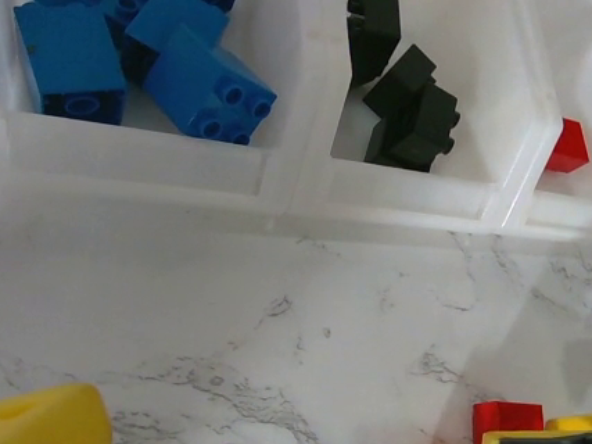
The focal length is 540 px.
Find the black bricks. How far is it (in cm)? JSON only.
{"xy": [405, 90], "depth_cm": 29.5}
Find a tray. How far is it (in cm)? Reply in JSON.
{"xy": [142, 164], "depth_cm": 20.7}
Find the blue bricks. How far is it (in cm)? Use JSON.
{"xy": [142, 28], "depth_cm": 22.9}
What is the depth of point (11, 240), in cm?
21.2
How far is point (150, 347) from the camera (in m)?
0.22
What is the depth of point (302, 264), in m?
0.27
